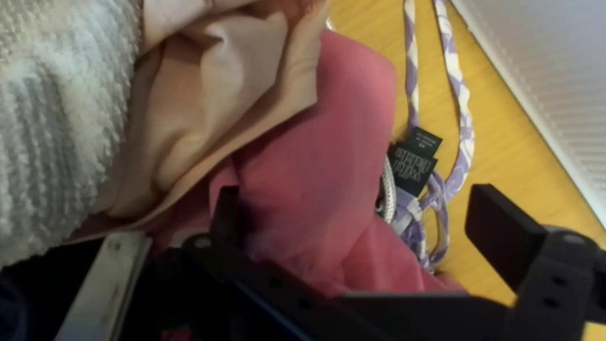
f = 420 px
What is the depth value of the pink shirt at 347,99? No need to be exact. 191 mm from the camera.
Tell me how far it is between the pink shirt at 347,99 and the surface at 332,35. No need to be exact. I'd say 37 mm.
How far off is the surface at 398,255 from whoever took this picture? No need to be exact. Roughly 201 mm.
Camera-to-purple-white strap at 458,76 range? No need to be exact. 243 mm or so.
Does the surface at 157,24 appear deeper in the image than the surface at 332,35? No
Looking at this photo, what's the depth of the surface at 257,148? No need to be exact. Roughly 183 mm.
